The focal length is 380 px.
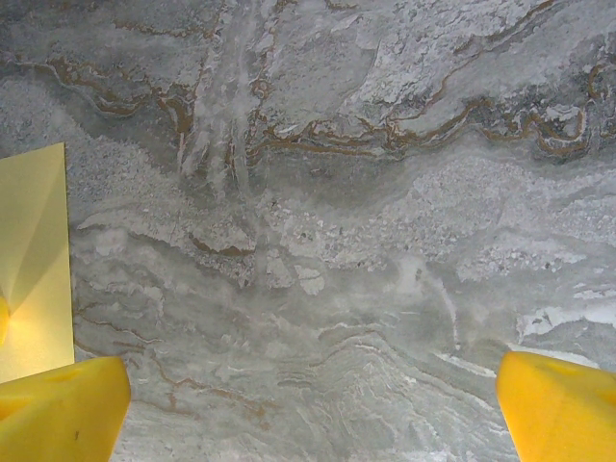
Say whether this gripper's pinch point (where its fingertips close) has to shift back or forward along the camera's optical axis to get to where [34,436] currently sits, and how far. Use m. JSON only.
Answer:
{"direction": "back", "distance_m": 0.028}

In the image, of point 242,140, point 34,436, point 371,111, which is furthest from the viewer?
point 242,140

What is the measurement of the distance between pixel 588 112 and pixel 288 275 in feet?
0.48

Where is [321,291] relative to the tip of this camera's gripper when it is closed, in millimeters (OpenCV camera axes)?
(5, -7, 86)

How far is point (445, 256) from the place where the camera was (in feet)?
0.54

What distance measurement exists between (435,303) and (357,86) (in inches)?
4.23

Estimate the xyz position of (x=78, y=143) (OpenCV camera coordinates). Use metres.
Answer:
(-0.144, -0.055, 0.233)

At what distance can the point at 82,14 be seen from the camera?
0.24 meters

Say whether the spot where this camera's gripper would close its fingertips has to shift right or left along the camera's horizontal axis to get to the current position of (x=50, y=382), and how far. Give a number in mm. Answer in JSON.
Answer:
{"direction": "left", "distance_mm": 55}

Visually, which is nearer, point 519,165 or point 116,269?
point 519,165

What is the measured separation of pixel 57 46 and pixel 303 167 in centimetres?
19.4

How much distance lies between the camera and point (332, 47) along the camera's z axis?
185 millimetres

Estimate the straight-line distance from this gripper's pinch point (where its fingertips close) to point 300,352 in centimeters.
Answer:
9.1

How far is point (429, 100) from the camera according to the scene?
16.9 cm

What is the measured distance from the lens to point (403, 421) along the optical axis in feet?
0.54

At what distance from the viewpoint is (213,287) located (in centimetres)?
19.8

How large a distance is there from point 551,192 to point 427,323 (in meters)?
0.07

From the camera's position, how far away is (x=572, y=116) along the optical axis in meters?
0.15

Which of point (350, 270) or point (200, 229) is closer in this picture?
point (350, 270)

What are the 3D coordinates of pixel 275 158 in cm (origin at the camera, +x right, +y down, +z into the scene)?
(-1.7, -3.7, 19.1)

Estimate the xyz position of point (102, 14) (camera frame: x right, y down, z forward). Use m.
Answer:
(-0.130, -0.136, 0.234)

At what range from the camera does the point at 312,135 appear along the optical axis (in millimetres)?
186

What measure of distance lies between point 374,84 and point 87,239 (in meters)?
0.19

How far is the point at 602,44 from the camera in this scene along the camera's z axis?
0.15 metres

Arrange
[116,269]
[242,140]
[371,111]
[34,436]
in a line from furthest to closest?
1. [116,269]
2. [242,140]
3. [371,111]
4. [34,436]

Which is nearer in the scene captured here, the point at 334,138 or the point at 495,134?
the point at 495,134

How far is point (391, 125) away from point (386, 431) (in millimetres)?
139
